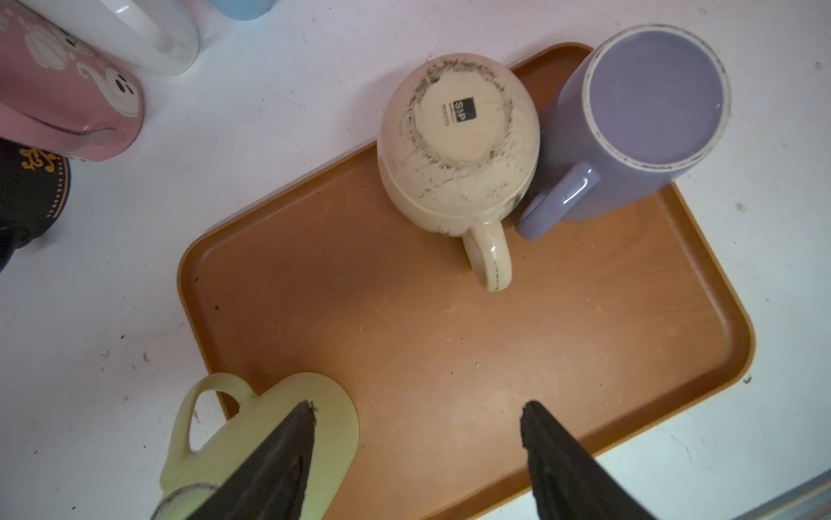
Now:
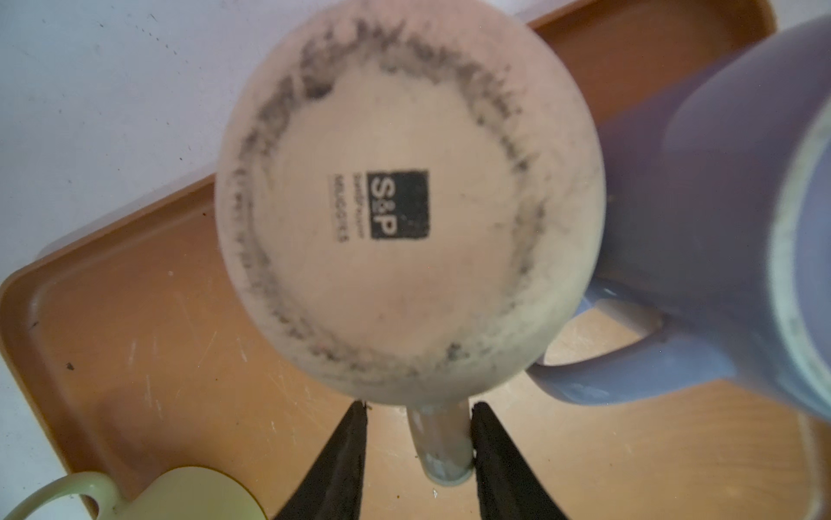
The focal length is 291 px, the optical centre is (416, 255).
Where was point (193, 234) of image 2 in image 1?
[311, 205]
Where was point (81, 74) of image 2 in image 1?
[248, 125]
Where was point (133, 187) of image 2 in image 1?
[273, 183]
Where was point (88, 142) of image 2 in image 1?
[248, 160]
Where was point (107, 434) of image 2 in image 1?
[239, 357]
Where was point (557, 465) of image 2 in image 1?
[557, 329]
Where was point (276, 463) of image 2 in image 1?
[363, 360]
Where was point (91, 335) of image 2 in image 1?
[236, 281]
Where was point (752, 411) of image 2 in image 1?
[668, 272]
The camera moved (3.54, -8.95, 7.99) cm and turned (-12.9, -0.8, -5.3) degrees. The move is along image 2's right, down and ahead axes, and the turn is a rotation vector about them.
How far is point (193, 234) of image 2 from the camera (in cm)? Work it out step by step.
In image 1: (311, 205)
Lens distortion: small
With the camera's turn undone = (311, 205) rotated by (12.9, 0.8, 5.3) degrees = (317, 124)
Parallax in x = 317 - 193 = 124 px
Pixels from centre = 317 - 416 = -99 px
Depth = (focal length * move right - pixels from centre * move ahead) / parallax = (291 * 3.54 - (-99) * 7.99) / 124 = (1030.14 - (-791.01)) / 124 = 1821.15 / 124 = 14.7 cm
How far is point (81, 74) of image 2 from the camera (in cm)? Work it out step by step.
In image 1: (248, 125)
Lens distortion: small, but non-square pixels can throw off triangulation
Depth ≈ 14.3 cm
